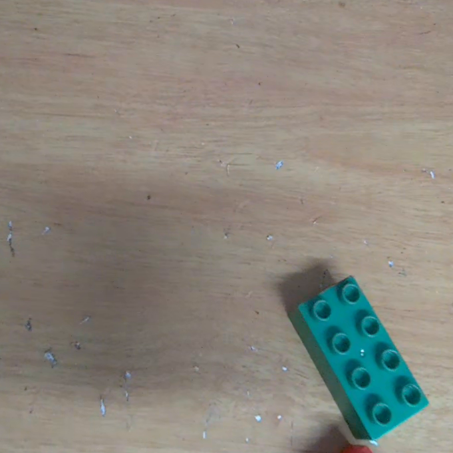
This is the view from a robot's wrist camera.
Question: Verify: width of the teal brick at (342, 331) > 4.6 cm?
1: No
2: Yes
Answer: 1

Question: Need depth of the teal brick at (342, 331) from the camera.
1: 20.8 cm
2: 11.0 cm
Answer: 1

